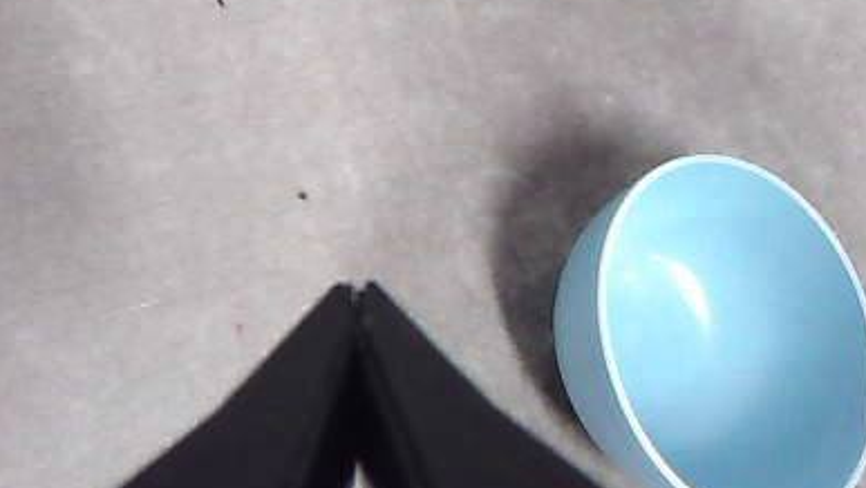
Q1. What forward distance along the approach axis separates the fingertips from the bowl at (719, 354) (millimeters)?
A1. Roughly 229 mm.

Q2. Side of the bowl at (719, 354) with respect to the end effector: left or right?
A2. Right.

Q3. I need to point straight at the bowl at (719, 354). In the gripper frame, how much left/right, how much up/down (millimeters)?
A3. Right by 139 mm; down by 153 mm.

